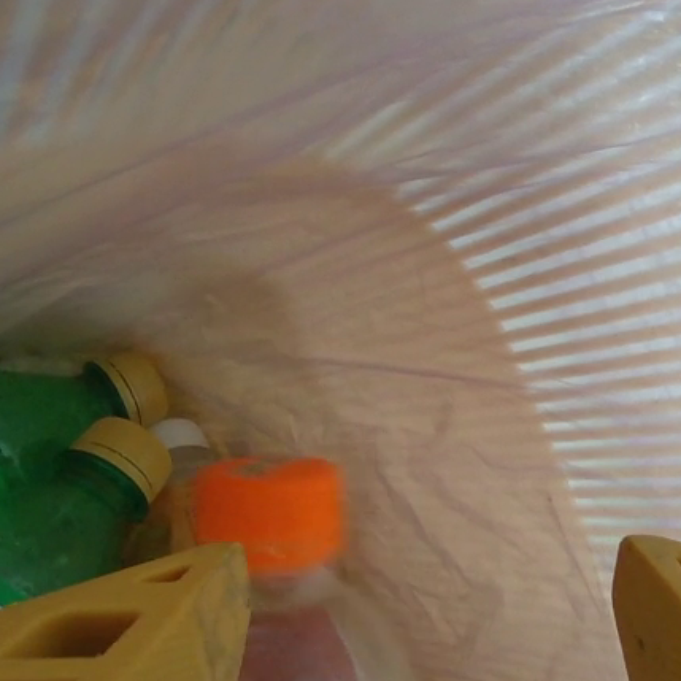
**Question:** Suppose a fan blew on the bin located at (550, 243) from the side that faces the centre of the picture. Which way would it get pushed, right or left?
**Answer:** Right.

**Question:** On a round trip from its current spot to the crushed green bottle located at (53, 537) and back, does the gripper's return leg head left in the camera view?
**Answer:** No.

